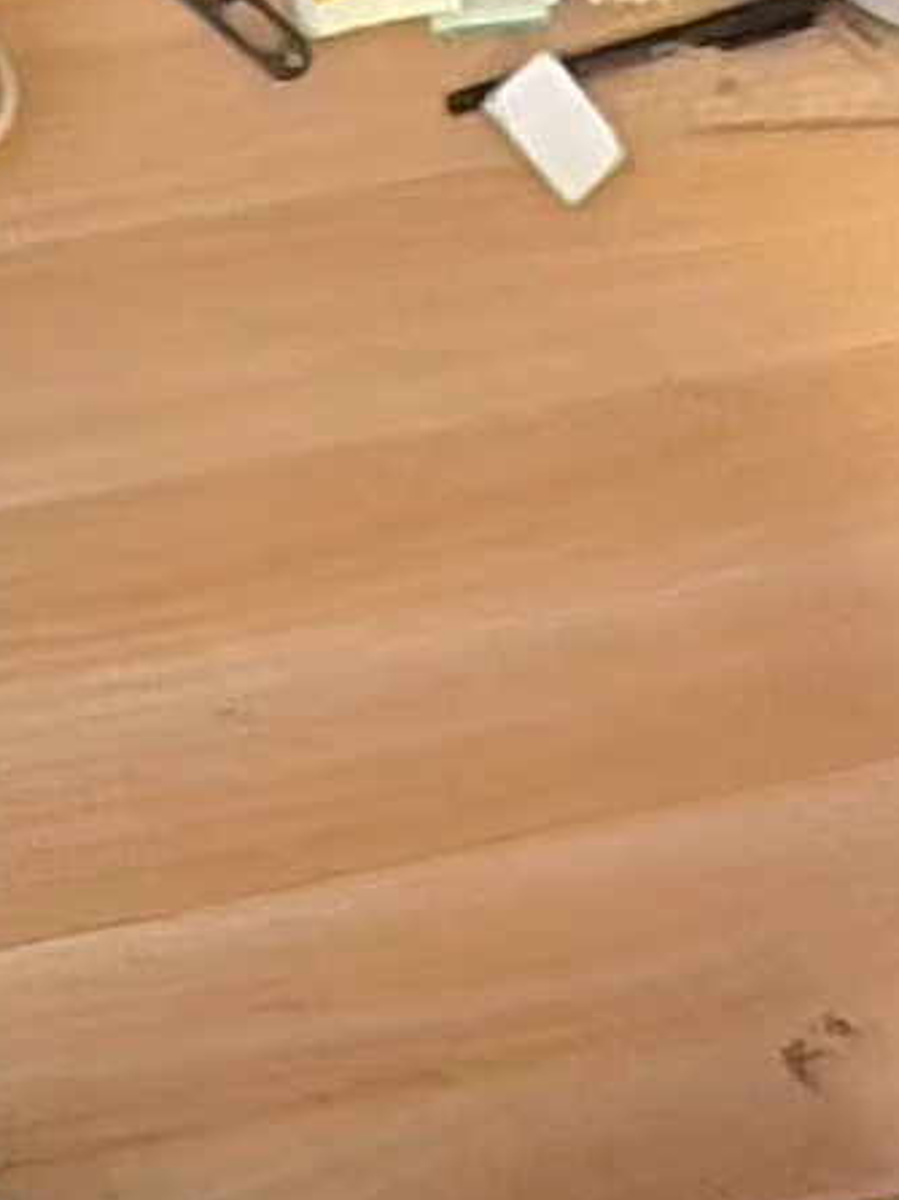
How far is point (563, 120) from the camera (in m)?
0.61
